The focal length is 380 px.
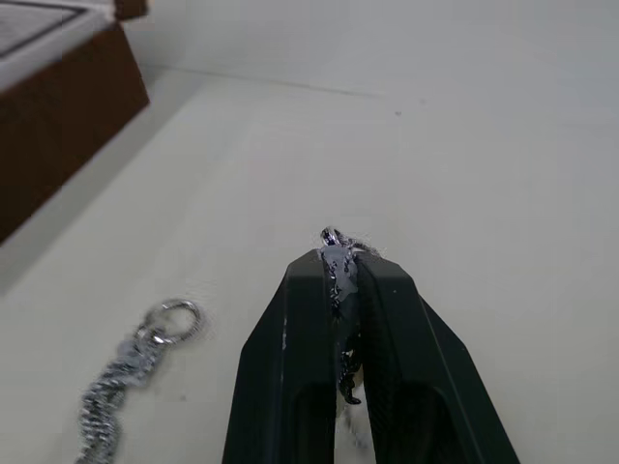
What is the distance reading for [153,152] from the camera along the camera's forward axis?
203 millimetres

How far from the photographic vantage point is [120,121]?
21.7 centimetres

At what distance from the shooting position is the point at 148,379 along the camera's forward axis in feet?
0.393

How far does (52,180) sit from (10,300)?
66mm

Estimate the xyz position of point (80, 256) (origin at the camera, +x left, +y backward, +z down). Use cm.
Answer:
(9.6, -15.6, 1.1)

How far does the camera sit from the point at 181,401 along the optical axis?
11.5 centimetres

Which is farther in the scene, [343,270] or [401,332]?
[343,270]

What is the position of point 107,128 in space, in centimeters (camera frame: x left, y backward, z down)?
(11.4, -21.0, -5.7)

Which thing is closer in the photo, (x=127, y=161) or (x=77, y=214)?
(x=77, y=214)

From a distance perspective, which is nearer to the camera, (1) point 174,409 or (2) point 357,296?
(2) point 357,296

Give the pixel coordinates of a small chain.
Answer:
(340, 253)

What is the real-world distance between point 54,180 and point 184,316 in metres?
0.109

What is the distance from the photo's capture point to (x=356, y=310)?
8.5 centimetres

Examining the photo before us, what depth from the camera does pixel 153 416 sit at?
113mm

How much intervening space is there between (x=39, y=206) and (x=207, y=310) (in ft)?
0.352

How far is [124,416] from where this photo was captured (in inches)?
4.44

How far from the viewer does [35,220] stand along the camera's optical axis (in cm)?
17.1

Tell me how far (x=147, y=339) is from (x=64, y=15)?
6.79 inches
